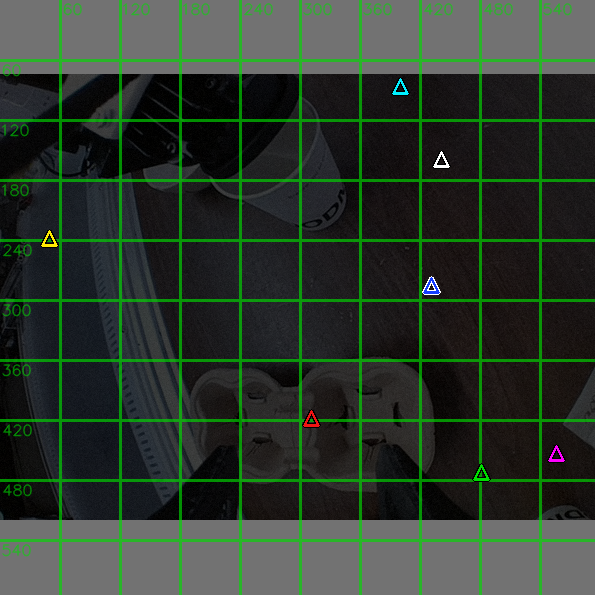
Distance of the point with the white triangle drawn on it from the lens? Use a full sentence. From the viewpoint of this photo, the point with the white triangle drawn on it is 10.0 in away.
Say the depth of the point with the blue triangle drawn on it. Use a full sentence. From the viewpoint of this photo, the point with the blue triangle drawn on it is 9.7 in away.
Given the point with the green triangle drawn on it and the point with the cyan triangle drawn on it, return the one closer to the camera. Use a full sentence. For the point with the green triangle drawn on it versus the point with the cyan triangle drawn on it, closer to the camera is the point with the green triangle drawn on it.
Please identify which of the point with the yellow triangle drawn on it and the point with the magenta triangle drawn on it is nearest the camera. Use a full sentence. Of the point with the yellow triangle drawn on it and the point with the magenta triangle drawn on it, the one in front from the camera's view is the point with the magenta triangle drawn on it.
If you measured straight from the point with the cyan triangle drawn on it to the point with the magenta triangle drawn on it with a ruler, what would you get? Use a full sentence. The point with the magenta triangle drawn on it lies at a distance from the point with the cyan triangle drawn on it of about 15.2 in.
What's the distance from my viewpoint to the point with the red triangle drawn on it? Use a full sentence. The point with the red triangle drawn on it is at a depth of 9.1 in.
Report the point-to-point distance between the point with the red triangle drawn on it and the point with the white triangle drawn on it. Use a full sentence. Straight-line distance, the point with the red triangle drawn on it to the point with the white triangle drawn on it: 10.0 in.
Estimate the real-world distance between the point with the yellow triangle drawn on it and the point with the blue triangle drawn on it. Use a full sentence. distance from the point with the yellow triangle drawn on it to the point with the blue triangle drawn on it is roughly 29.2 in
